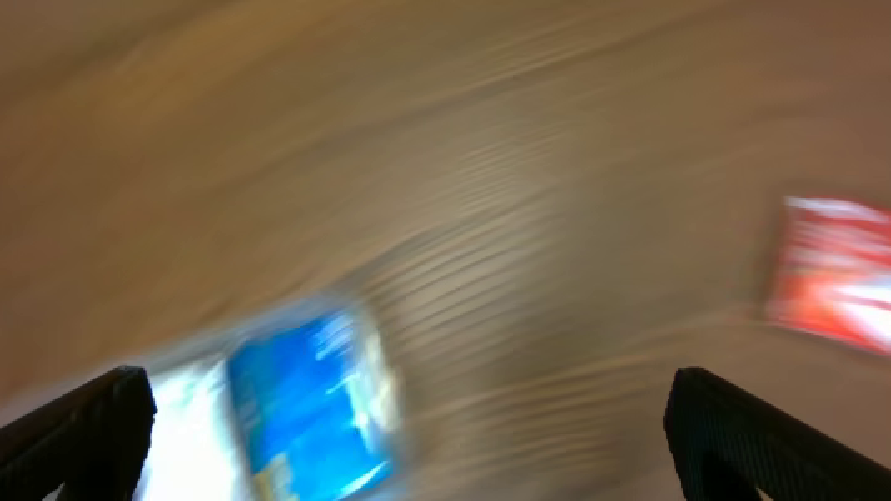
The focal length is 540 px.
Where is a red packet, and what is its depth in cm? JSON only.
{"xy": [860, 282], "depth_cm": 32.1}
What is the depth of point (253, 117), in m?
0.443
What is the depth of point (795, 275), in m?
0.348
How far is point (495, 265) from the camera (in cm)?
38.8
